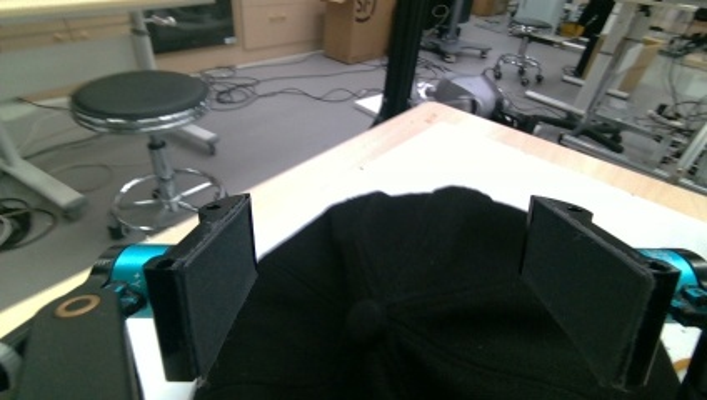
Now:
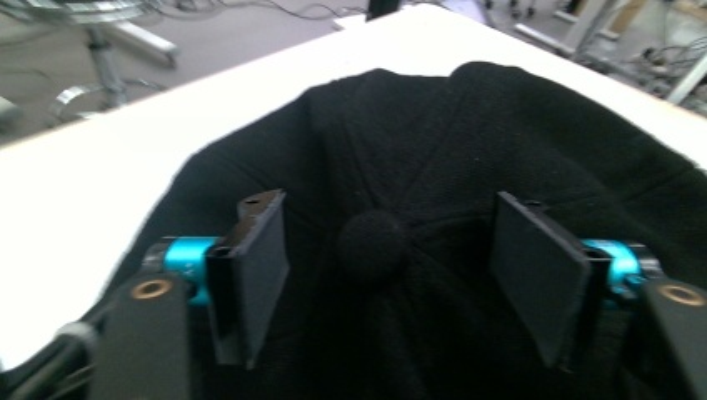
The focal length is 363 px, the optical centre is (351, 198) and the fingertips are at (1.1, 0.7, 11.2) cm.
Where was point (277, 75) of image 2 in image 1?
[306, 184]
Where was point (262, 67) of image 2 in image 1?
[295, 177]
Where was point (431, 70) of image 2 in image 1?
[423, 184]
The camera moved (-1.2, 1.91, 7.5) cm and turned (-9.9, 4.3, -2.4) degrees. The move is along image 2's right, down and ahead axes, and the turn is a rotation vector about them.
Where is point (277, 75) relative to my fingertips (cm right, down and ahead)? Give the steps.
Same point in image 1: (306, 184)
Lens distortion: small
Corrected for the turn = (306, 184) rotated by (9.9, -4.3, 2.4) degrees = (279, 117)
Disparity in y = 117 − 75 = 42 px
Pixels from centre = 117 − 198 = -81 px
Depth = (focal length × move down − pixels from centre × move ahead) ÷ disparity = (363 × 1.91 − (-81) × 7.5) ÷ 42 = (693.33 − (-607.5)) ÷ 42 = 1300.83 ÷ 42 = 31.0 cm
Right of the camera = (x − centre x) × depth ÷ focal length = (277 − 351) × 31.0 ÷ 363 = -6.3 cm
Down from the camera = (y − centre y) × depth ÷ focal length = (75 − 198) × 31.0 ÷ 363 = -10.5 cm
Offset = (right, down, depth) − fingertips = (-6.3, -10.5, 31.0) − (1.1, 0.7, 11.2) = (-7.4, -11.2, 19.8) cm
Is that point where the fingertips would close? no
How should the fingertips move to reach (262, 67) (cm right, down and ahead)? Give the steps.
Same point in image 1: (295, 177)
Lens distortion: small
Corrected for the turn = (295, 177) rotated by (9.9, -4.3, 2.4) degrees = (267, 109)
Disparity in y = 109 − 67 = 42 px
Pixels from centre = 109 − 198 = -89 px
Depth = (focal length × move down − pixels from centre × move ahead) ÷ disparity = (363 × 1.91 − (-89) × 7.5) ÷ 42 = (693.33 − (-667.5)) ÷ 42 = 1360.83 ÷ 42 = 32.4 cm
Right of the camera = (x − centre x) × depth ÷ focal length = (262 − 351) × 32.4 ÷ 363 = -7.9 cm
Down from the camera = (y − centre y) × depth ÷ focal length = (67 − 198) × 32.4 ÷ 363 = -11.7 cm
Offset = (right, down, depth) − fingertips = (-7.9, -11.7, 32.4) − (1.1, 0.7, 11.2) = (-9.0, -12.4, 21.2) cm
Is that point where the fingertips would close? no
